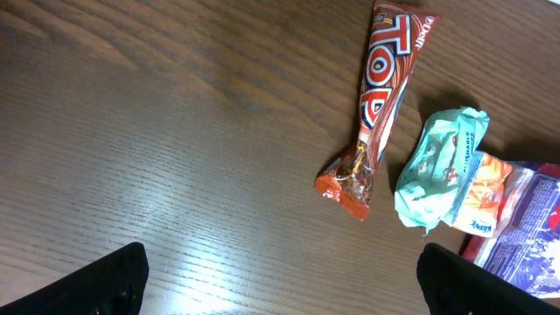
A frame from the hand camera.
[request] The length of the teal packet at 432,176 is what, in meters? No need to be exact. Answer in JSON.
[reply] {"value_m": 0.11}
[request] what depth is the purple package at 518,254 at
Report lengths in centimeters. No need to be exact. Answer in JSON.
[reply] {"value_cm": 27}
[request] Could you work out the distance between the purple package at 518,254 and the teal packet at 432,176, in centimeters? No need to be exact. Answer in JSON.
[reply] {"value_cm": 12}
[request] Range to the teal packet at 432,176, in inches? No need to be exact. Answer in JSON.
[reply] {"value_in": 10}
